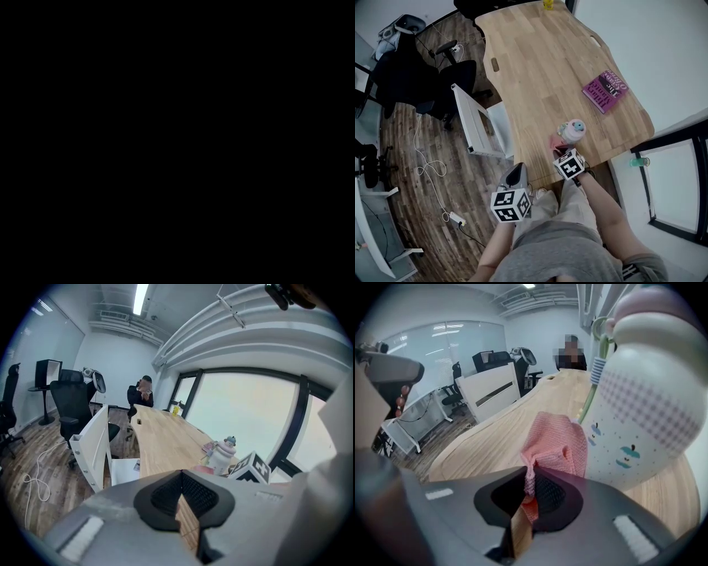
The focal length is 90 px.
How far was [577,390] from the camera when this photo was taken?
0.328 meters

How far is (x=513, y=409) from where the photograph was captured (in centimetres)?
24.4

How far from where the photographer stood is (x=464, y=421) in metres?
1.490

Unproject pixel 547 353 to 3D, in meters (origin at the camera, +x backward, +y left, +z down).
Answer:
(-2.489, -0.565, -2.502)

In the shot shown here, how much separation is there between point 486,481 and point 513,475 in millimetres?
26

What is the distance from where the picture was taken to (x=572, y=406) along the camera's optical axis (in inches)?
9.21

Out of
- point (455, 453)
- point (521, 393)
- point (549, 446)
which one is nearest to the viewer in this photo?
point (549, 446)

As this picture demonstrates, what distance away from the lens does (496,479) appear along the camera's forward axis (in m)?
0.066

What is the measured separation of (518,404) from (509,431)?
0.388 feet

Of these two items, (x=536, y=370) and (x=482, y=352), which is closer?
(x=482, y=352)

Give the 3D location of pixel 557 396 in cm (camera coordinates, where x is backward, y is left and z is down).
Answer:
(-28.8, -9.1, -10.0)

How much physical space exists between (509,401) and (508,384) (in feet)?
0.337

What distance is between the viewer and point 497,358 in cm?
102.5

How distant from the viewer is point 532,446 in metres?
0.122

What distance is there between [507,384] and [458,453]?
435 millimetres

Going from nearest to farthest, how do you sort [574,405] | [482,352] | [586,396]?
[574,405] → [586,396] → [482,352]

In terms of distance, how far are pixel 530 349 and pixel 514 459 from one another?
3.765 meters

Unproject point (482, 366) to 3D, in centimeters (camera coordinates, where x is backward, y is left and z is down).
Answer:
(-172.3, 122.4, -145.7)

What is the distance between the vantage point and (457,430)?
1.317 m

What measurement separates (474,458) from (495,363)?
1.373 meters

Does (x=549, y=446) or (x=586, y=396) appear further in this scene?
(x=586, y=396)

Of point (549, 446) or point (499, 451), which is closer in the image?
point (549, 446)

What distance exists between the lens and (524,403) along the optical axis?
26.6 cm
